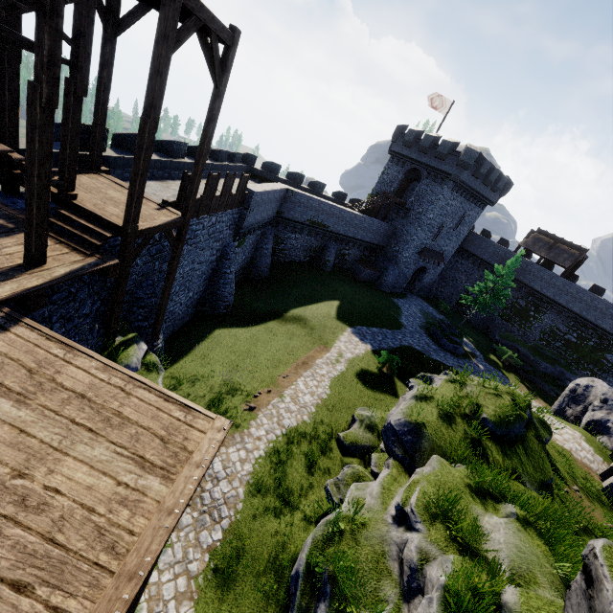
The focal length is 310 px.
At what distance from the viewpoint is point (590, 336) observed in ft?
112

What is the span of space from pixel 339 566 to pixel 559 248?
147 feet

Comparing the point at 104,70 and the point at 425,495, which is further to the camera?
the point at 104,70

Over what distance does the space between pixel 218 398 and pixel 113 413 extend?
968 cm

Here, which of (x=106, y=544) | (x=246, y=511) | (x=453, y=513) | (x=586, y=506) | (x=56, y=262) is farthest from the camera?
(x=586, y=506)

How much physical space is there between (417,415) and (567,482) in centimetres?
694

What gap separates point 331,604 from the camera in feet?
20.5

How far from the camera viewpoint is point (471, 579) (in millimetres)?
5445

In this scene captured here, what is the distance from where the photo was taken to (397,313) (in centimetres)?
3169

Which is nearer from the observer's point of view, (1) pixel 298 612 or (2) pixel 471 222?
(1) pixel 298 612

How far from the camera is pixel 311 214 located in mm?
29781

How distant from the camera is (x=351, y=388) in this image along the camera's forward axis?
58.3 feet

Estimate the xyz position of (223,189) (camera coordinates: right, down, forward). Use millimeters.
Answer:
(-4319, -6116, 15977)

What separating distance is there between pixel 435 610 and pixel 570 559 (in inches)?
150

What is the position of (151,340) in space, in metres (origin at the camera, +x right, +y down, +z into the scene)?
(-7.08, 1.56, 14.03)

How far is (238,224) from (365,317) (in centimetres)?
1365

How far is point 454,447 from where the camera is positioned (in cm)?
987

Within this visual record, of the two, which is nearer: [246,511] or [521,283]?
[246,511]

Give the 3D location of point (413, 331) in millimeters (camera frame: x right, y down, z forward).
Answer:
(10170, 2417, 29188)

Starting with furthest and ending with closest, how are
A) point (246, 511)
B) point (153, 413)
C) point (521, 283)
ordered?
point (521, 283)
point (246, 511)
point (153, 413)

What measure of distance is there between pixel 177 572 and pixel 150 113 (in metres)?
11.9

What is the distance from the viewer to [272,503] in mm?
10445

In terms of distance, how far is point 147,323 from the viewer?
13.5 m
